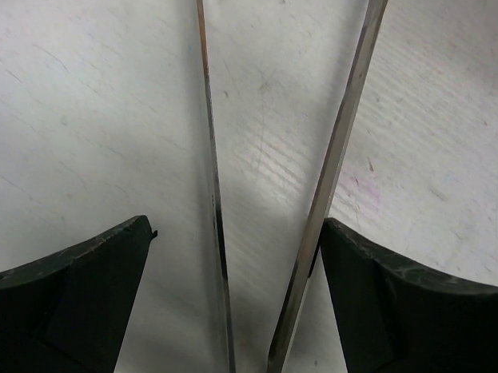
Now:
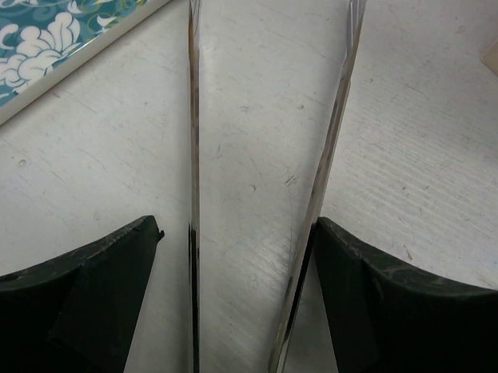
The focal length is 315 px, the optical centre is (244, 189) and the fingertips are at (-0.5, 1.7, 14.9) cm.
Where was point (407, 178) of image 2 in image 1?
[383, 89]
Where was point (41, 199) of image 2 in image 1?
[1, 101]
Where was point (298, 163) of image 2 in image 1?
[273, 68]
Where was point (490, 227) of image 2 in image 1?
[452, 142]
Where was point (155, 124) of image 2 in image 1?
[117, 16]
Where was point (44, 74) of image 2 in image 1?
out of view
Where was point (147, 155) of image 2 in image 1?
[111, 54]
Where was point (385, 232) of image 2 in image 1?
[353, 144]
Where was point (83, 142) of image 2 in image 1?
[36, 36]
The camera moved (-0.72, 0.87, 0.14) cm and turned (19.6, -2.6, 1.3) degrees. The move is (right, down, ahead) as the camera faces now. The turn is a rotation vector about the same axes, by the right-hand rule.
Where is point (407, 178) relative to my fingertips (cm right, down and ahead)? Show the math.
Match in image 1: (383, 89)
Lens distortion: small
Without the rotation = (383, 89) rotated by (-19.6, 2.6, -1.3) degrees = (392, 196)
Disparity in y = 196 − 178 = 18 px
Pixels from centre = 196 − 189 = 7 px
Depth = (focal length × move down − pixels from centre × move ahead) / disparity = (315 × 0.87 − 7 × 0.14) / 18 = (274.05 − 0.98) / 18 = 273.07 / 18 = 15.2 cm
Right of the camera = (x − centre x) × depth / focal length = (407 − 244) × 15.2 / 315 = 7.9 cm
Down from the camera = (y − centre y) × depth / focal length = (178 − 189) × 15.2 / 315 = -0.5 cm
From the fingertips = (right, down, depth) − fingertips = (7.9, -0.5, 15.2) − (-0.5, 1.7, 14.9) = (8.4, -2.2, 0.3) cm
Is that point where the fingertips would close? no
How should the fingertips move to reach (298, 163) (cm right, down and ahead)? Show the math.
Match in image 1: (273, 68)
Lens distortion: small
Without the rotation = (273, 68) rotated by (-19.6, 2.6, -1.3) degrees = (284, 180)
Disparity in y = 180 − 163 = 17 px
Pixels from centre = 180 − 189 = -9 px
Depth = (focal length × move down − pixels from centre × move ahead) / disparity = (315 × 0.87 − (-9) × 0.14) / 17 = (274.05 − (-1.26)) / 17 = 275.31 / 17 = 16.2 cm
Right of the camera = (x − centre x) × depth / focal length = (298 − 244) × 16.2 / 315 = 2.8 cm
Down from the camera = (y − centre y) × depth / focal length = (163 − 189) × 16.2 / 315 = -1.3 cm
From the fingertips = (right, down, depth) − fingertips = (2.8, -1.3, 16.2) − (-0.5, 1.7, 14.9) = (3.3, -3.0, 1.3) cm
Is that point where the fingertips would close? no
